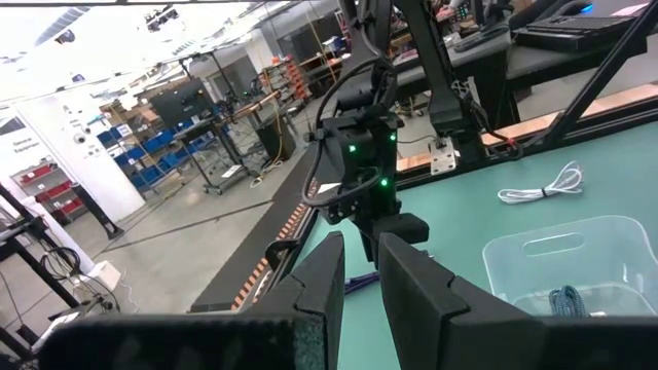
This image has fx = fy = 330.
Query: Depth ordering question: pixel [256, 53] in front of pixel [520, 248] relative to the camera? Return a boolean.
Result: False
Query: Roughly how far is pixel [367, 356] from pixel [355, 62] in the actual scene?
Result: Estimated: 37.1 cm.
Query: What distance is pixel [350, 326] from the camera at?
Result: I'd estimate 48.5 cm.
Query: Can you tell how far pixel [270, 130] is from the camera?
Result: 515.6 cm.
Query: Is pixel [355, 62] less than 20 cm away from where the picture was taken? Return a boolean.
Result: False
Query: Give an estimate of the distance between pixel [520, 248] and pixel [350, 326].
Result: Best guess: 25.4 cm.
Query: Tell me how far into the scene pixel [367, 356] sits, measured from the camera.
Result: Somewhere near 42.9 cm.
